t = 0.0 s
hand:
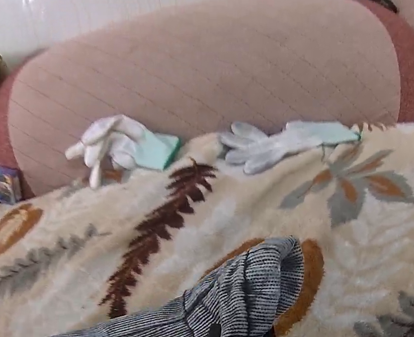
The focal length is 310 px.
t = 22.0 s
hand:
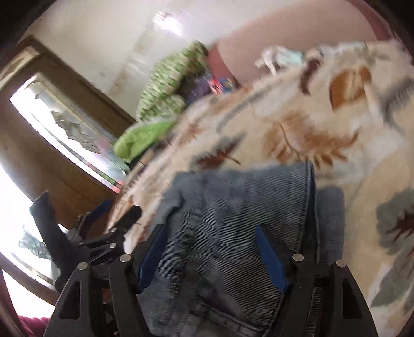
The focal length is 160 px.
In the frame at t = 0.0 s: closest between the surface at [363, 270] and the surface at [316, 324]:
The surface at [316, 324].
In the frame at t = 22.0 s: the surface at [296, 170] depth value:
0.118 m.
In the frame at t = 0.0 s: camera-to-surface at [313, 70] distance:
0.418 m.
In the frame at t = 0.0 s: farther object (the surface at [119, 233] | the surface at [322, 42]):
The surface at [322, 42].
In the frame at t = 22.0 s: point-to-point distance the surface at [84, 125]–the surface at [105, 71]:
0.492 m.
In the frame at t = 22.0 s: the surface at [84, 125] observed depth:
0.860 m.
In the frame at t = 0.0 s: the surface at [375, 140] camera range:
0.380 m.
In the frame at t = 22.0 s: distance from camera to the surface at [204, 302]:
0.103 m.
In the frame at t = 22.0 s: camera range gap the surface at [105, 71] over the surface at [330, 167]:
0.709 m.
